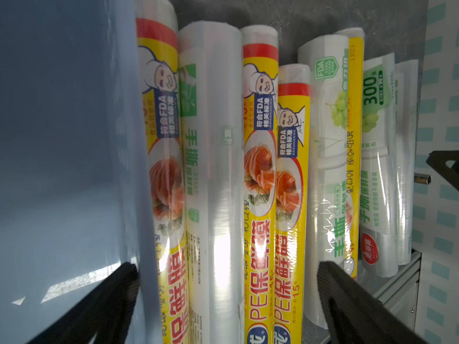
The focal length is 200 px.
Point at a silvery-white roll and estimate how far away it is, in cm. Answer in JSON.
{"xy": [210, 42], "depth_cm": 12.2}
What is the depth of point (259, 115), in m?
0.145
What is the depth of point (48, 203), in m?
0.124
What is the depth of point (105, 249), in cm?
14.2
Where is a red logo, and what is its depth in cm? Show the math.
Position in the image: (369, 246)
Edge pixels: (366, 233), (372, 264)
Span in the image = √((372 − 366)² + (264 − 233)²) = 32 px
True span ≈ 4.9 cm
Depth = focal length × true span ÷ span in the image = 200 × 4.9 ÷ 32 = 30.6 cm
